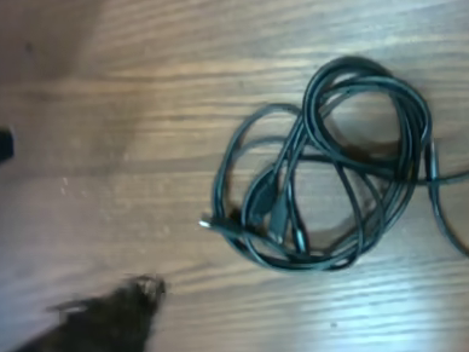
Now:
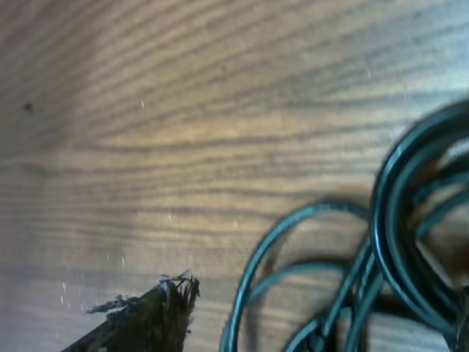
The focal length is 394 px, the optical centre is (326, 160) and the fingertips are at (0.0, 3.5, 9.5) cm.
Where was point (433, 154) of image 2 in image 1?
[329, 80]
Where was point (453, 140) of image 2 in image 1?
[338, 74]
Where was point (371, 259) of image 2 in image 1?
[301, 128]
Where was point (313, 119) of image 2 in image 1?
[266, 63]
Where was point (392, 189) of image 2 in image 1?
[311, 95]
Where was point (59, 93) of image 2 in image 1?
[65, 38]
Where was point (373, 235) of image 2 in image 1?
[303, 114]
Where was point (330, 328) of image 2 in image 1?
[276, 171]
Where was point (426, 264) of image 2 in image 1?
[326, 130]
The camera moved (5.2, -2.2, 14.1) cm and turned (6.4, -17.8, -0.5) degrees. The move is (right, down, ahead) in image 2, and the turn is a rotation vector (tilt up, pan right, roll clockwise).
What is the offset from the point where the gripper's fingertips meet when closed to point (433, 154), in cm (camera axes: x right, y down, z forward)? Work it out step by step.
In image 1: (329, 80)
Lens distortion: small
With the camera's turn undone = (329, 80) rotated by (-6.4, 17.8, 0.5) degrees = (455, 123)
Parallax in y = 123 - 154 = -31 px
Pixels from centre = 123 - 160 = -37 px
Depth = (focal length * move down - pixels from centre * move ahead) / parallax = (394 * (-2.2) - (-37) * 14.1) / (-31) = (-866.8 - (-521.7)) / (-31) = -345.1 / (-31) = 11.1 cm
Right of the camera = (x - centre x) * depth / focal length = (433 - 326) * 11.1 / 394 = 3.0 cm
Down from the camera = (y - centre y) * depth / focal length = (154 - 160) * 11.1 / 394 = -0.2 cm
From the fingertips = (right, down, depth) - fingertips = (3.0, -0.2, 11.1) - (0.0, 3.5, 9.5) = (3.0, -3.7, 1.6) cm
If I closed now, would that point be between the fingertips? no
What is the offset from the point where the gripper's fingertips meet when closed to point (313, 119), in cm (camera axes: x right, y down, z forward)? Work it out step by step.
In image 1: (266, 63)
Lens distortion: small
With the camera's turn undone = (266, 63) rotated by (-6.4, 17.8, 0.5) degrees = (390, 109)
Parallax in x = 390 - 313 = 77 px
Pixels from centre = 390 - 326 = 64 px
Depth = (focal length * move right - pixels from centre * move ahead) / parallax = (394 * 5.2 - 64 * 14.1) / 77 = (2048.8 - 902.4) / 77 = 1146.4 / 77 = 14.9 cm
Right of the camera = (x - centre x) * depth / focal length = (313 - 326) * 14.9 / 394 = -0.5 cm
Down from the camera = (y - centre y) * depth / focal length = (119 - 160) * 14.9 / 394 = -1.6 cm
From the fingertips = (right, down, depth) - fingertips = (-0.5, -1.6, 14.9) - (0.0, 3.5, 9.5) = (-0.5, -5.1, 5.4) cm
If I closed now, would that point be between the fingertips? no
